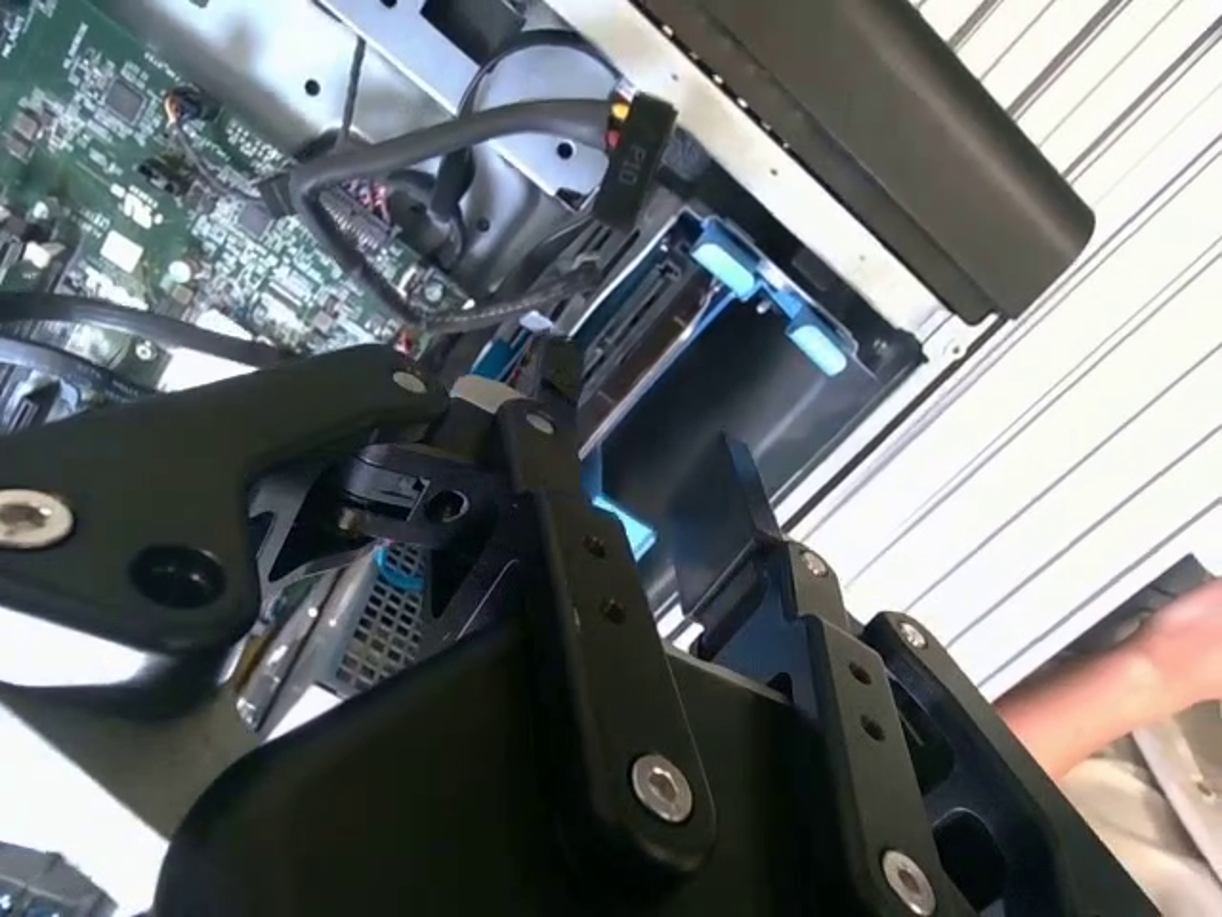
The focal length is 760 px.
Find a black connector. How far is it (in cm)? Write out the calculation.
Pixel: (646, 128)
Opposite edges: (607, 226), (655, 97)
Apparent size = √((655 - 607)² + (226 - 97)²) = 138 px
Actual size ≈ 2.3 cm
Distance from the camera = focal length × actual size / apparent size = 760 × 2.3 / 138 = 12.7 cm
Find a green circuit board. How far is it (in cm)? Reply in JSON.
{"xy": [188, 253], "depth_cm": 30.6}
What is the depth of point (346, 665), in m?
0.235
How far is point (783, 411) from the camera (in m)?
0.234
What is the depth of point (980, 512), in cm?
39.2
